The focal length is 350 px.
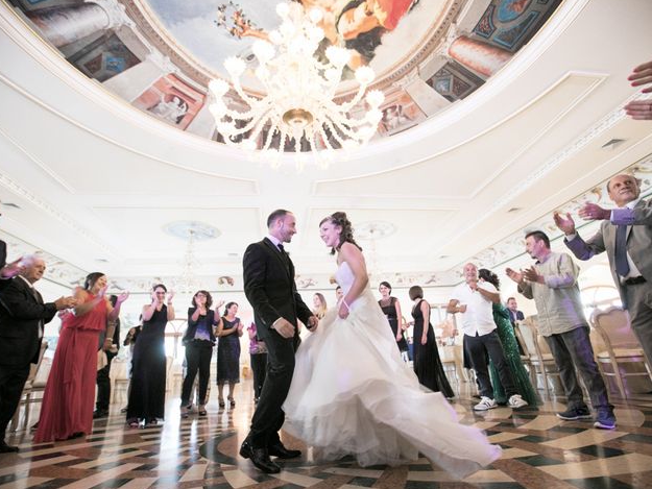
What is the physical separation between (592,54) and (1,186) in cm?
1040

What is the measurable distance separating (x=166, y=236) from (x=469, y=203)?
8.55m

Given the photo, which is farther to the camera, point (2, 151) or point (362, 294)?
point (2, 151)

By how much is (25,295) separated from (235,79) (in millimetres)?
3347

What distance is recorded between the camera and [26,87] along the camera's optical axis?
4927 mm

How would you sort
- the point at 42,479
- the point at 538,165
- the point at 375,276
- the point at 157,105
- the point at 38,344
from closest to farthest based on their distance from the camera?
the point at 42,479 < the point at 38,344 < the point at 157,105 < the point at 538,165 < the point at 375,276

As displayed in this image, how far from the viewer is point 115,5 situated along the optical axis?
4.71 meters

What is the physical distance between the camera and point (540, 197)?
8.52 meters

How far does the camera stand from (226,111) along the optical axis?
15.7 feet

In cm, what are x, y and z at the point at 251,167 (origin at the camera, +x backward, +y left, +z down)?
(-714, 151, -158)

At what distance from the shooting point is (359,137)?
518cm

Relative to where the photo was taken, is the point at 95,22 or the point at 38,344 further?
the point at 95,22

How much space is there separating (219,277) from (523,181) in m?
10.6

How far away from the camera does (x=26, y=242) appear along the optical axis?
9.50 m

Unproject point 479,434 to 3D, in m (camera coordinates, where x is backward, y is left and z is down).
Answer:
(-1.77, -0.78, 0.96)

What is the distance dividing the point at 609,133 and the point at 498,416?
584 cm

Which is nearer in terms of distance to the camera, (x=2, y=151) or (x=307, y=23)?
(x=307, y=23)

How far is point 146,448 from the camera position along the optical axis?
2.58 metres

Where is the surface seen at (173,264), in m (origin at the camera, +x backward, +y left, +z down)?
(-12.54, 5.45, 0.71)

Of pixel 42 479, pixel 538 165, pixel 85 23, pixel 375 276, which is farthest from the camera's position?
pixel 375 276

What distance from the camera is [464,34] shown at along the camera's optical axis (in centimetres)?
520

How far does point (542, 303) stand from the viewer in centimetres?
302

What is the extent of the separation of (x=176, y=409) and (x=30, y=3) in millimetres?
5817
